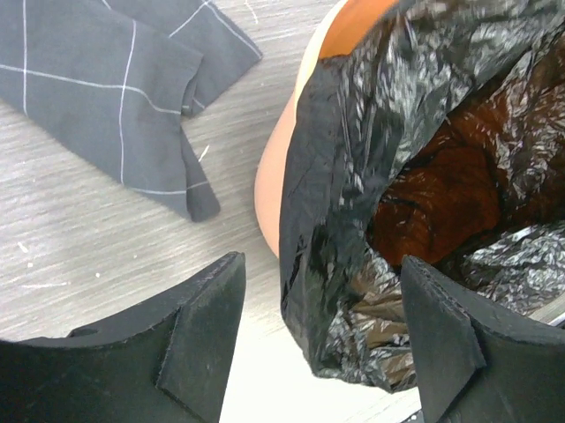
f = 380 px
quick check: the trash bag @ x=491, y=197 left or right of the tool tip right
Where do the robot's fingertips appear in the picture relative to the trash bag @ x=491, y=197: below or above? below
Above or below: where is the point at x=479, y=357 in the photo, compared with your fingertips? below
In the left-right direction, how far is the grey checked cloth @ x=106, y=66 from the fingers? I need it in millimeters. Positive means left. 213
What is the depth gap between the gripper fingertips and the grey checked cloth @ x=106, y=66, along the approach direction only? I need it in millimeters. 263
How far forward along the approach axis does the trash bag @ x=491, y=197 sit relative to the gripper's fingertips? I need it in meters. 0.148
